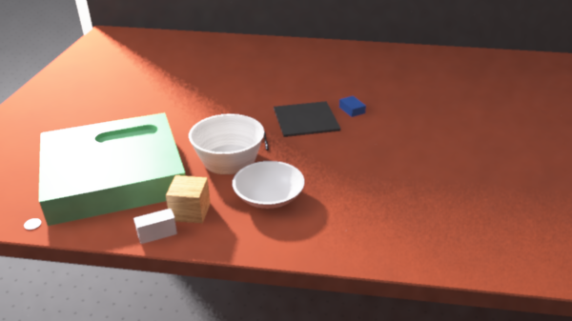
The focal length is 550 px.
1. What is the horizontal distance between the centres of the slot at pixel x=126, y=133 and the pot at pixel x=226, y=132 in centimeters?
16.3
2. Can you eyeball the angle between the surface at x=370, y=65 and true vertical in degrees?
90
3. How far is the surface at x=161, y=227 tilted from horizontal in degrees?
90
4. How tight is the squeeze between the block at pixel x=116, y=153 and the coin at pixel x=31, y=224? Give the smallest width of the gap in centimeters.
0.8
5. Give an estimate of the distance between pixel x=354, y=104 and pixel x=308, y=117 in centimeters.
9.2
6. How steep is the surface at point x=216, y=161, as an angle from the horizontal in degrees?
72
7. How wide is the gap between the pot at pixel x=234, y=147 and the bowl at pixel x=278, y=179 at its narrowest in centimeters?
1.5
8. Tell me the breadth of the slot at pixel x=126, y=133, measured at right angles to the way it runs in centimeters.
3.7
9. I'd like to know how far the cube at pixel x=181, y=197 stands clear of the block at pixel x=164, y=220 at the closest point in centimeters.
0.8
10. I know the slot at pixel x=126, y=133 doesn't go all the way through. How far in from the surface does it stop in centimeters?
1.0
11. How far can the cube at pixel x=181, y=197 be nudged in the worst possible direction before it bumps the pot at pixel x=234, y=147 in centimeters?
5.6
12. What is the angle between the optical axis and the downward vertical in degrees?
55
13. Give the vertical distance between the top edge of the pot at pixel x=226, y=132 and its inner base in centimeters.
4.9
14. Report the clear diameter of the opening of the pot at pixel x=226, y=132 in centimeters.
11.4
